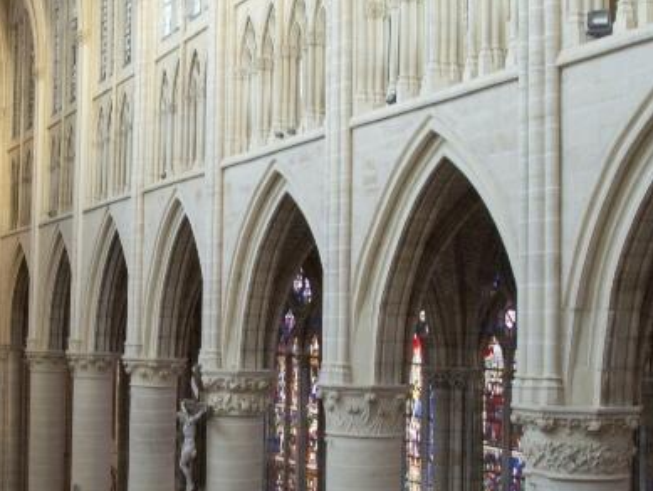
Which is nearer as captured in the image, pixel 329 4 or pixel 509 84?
pixel 509 84

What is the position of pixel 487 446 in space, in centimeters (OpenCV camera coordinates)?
(273, 346, 2221)

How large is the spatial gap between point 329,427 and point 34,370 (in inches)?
617

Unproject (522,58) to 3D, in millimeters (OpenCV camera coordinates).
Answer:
(1968, -1900, 13277)

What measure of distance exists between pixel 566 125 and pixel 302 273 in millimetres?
15328

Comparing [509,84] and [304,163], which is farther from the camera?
[304,163]

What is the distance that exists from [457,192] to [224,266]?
226 inches

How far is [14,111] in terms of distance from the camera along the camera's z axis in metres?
36.7

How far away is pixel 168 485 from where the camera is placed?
23.7 meters

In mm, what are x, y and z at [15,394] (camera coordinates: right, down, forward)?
(-8830, 4233, 35255)

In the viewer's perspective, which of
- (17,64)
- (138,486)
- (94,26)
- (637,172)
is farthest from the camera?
(17,64)

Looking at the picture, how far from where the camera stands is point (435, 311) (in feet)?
73.8

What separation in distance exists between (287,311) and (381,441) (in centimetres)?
1215

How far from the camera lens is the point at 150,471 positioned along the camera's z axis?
23.9 meters

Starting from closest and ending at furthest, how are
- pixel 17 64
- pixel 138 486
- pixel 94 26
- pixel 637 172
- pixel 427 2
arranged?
pixel 637 172 → pixel 427 2 → pixel 138 486 → pixel 94 26 → pixel 17 64

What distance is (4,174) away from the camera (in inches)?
1452

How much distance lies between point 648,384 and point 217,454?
6.62m

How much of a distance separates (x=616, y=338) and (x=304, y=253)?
8.46 metres

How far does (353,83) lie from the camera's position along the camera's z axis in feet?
54.4

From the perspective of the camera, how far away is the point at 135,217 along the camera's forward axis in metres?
24.8

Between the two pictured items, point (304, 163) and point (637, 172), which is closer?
point (637, 172)

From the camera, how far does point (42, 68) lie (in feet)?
105

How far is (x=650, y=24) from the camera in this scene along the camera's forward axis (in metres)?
11.9
